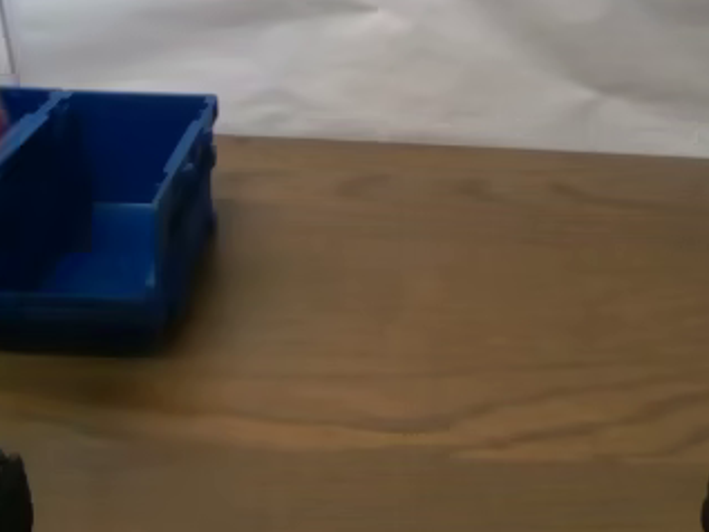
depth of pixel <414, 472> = 31.6 centimeters
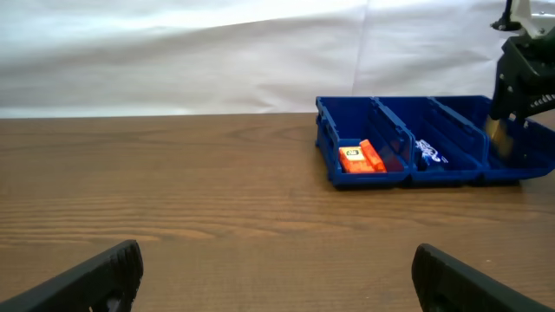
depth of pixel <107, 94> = 59.9 centimeters
